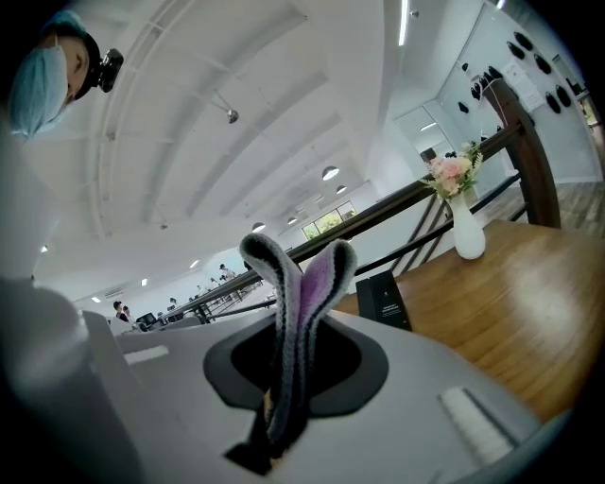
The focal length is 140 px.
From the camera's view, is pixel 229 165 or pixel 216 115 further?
pixel 229 165

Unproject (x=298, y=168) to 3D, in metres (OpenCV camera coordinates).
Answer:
(-0.074, -2.761, 5.277)

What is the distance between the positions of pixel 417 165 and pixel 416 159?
167 millimetres

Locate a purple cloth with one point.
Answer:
[304,302]

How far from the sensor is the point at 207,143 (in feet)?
9.284

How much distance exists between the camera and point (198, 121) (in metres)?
2.172

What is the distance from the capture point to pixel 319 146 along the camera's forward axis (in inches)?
179.03

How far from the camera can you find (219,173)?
155.57 inches

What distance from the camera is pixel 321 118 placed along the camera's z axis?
11.555 feet

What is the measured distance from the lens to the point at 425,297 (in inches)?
14.58

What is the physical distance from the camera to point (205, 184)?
13.201 ft

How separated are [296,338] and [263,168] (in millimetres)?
5399

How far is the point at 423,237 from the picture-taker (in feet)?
1.915

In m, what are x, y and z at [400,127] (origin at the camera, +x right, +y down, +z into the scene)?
(2.413, -2.710, 2.518)

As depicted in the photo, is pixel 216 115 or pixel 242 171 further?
pixel 242 171

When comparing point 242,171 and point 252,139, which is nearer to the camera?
point 252,139

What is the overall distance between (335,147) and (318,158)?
0.749 m

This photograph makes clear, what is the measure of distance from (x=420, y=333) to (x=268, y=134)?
15.473ft
